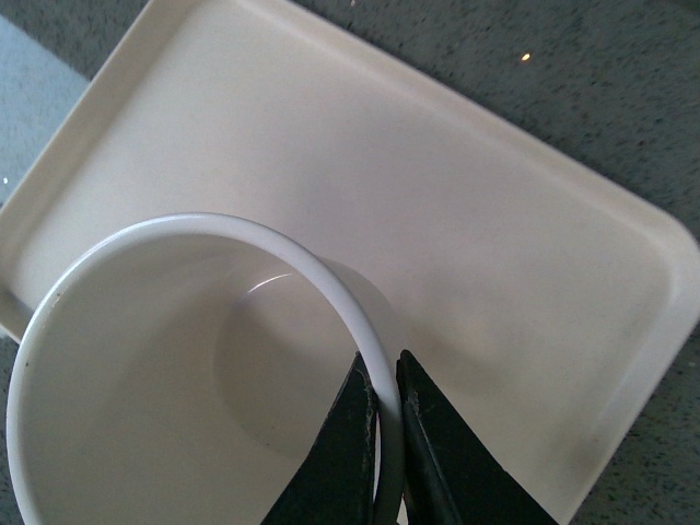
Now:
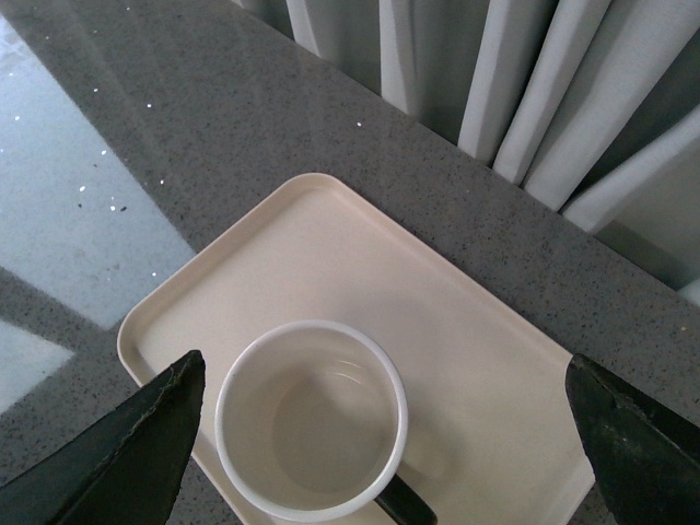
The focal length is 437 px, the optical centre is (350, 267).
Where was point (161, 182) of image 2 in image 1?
out of view
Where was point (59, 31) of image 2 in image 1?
out of view
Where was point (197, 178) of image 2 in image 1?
out of view
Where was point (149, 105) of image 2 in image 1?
out of view
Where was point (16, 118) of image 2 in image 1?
out of view
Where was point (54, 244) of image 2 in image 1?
out of view
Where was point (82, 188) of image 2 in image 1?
out of view
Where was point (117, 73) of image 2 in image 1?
out of view
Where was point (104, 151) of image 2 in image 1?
out of view
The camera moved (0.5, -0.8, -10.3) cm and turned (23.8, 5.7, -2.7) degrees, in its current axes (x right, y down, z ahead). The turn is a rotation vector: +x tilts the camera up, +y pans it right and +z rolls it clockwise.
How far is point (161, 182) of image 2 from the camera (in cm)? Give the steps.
In image 1: out of view, so can't triangulate
Depth ≈ 40.6 cm
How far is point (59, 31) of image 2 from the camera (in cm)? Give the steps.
In image 1: out of view, so can't triangulate
Depth ≈ 53.7 cm
